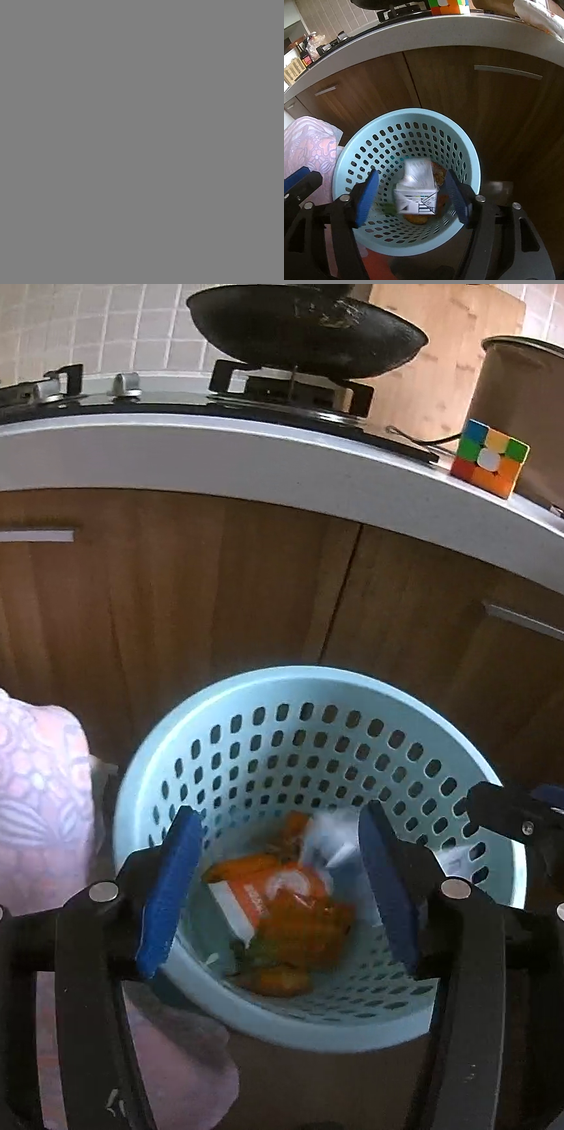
* **farther from camera (the pink floral cloth at pixel (x=310, y=144) vs the spot at pixel (x=456, y=229)):** The pink floral cloth at pixel (x=310, y=144).
* **the light blue perforated trash basket at pixel (x=370, y=148) camera distance:** 30cm.
* **distance camera to the spot at pixel (x=378, y=124):** 28cm.
* **depth of the spot at pixel (x=447, y=149):** 28cm.
* **the spot at pixel (x=447, y=149) / the light blue perforated trash basket at pixel (x=370, y=148) distance:** 18cm.
* **dist the pink floral cloth at pixel (x=310, y=144) to the spot at pixel (x=391, y=213):** 28cm.
